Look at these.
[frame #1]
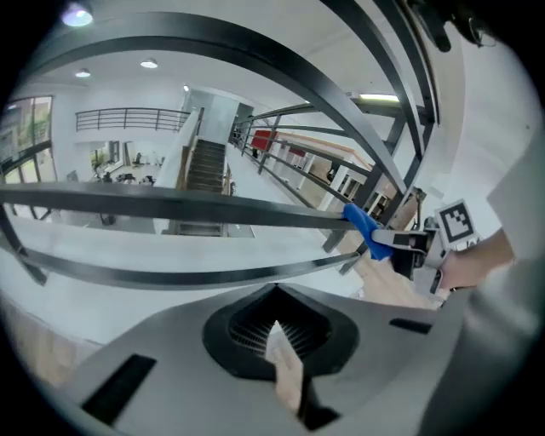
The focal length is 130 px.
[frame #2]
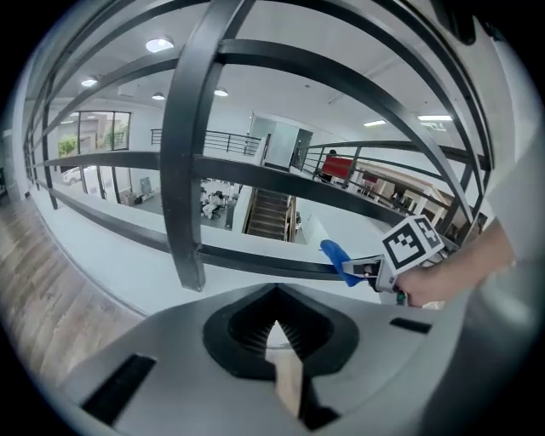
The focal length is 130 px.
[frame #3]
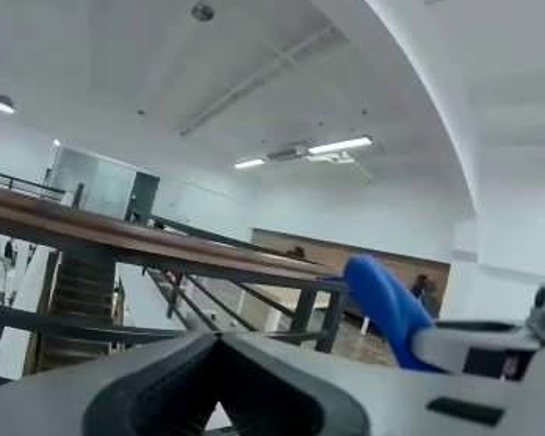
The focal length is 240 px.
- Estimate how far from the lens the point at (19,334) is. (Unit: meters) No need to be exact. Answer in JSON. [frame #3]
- {"value_m": 1.6}
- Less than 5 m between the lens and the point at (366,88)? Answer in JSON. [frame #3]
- {"value": true}
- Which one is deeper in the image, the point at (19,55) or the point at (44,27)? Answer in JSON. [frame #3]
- {"value": "point at (19,55)"}
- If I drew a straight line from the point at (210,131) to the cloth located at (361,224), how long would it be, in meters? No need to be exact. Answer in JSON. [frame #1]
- {"value_m": 7.9}
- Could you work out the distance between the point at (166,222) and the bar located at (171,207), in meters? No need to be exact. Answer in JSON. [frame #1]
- {"value_m": 3.1}
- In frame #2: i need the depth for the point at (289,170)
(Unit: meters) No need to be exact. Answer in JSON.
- {"value_m": 5.7}
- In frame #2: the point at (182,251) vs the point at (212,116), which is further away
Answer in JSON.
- {"value": "point at (212,116)"}
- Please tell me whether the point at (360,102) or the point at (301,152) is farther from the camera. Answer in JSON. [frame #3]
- {"value": "point at (301,152)"}
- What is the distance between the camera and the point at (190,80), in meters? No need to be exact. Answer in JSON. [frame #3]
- {"value_m": 3.8}
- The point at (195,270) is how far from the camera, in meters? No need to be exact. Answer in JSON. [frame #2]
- {"value_m": 0.3}
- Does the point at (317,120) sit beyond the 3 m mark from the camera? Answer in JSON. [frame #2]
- {"value": true}
